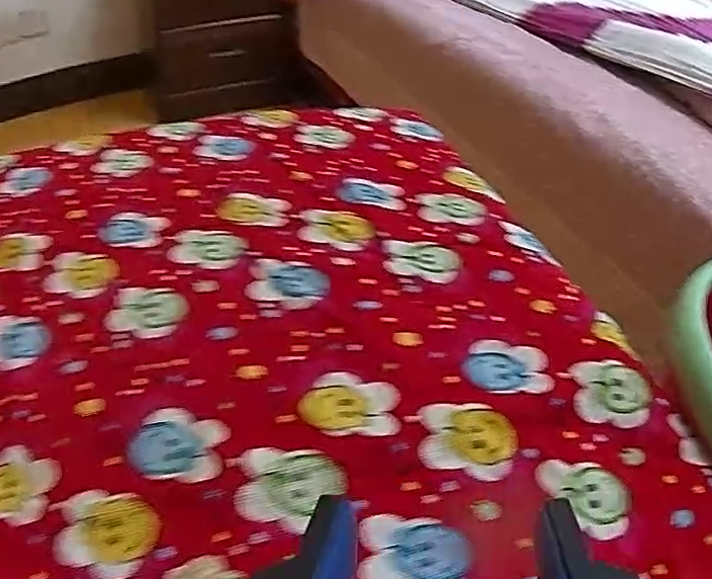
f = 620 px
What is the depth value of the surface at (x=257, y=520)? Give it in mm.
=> 211 mm
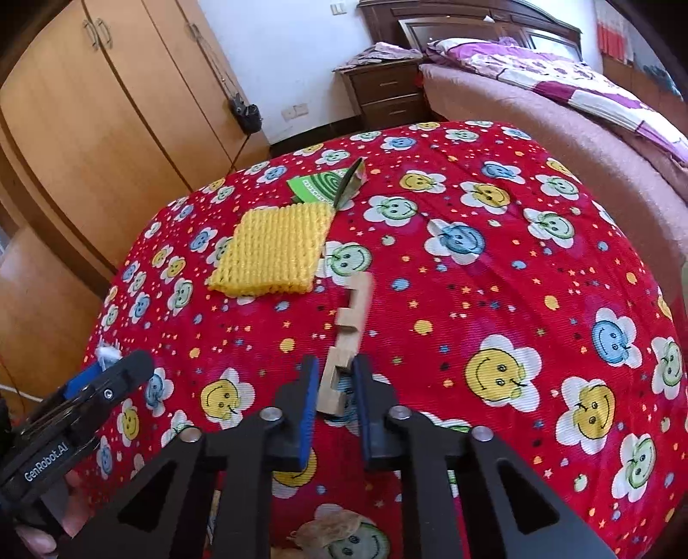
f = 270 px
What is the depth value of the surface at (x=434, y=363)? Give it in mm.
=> 113 mm
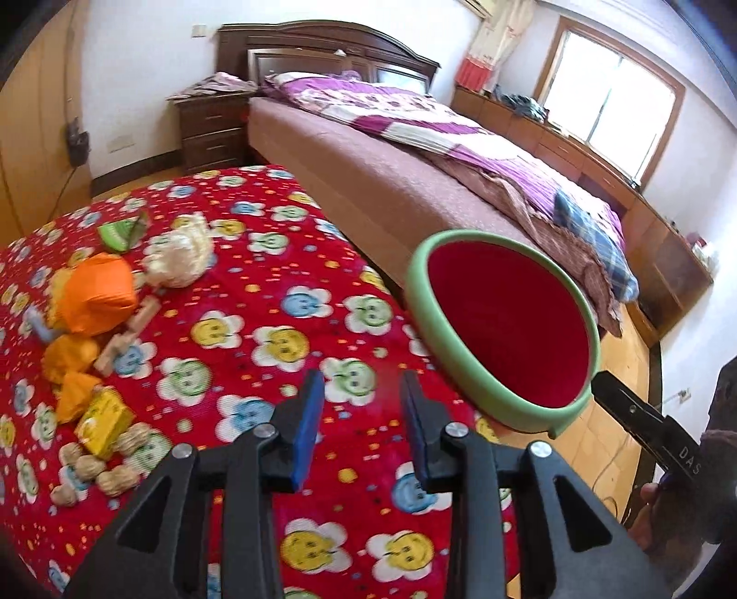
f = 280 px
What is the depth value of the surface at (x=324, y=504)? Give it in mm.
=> 130 mm
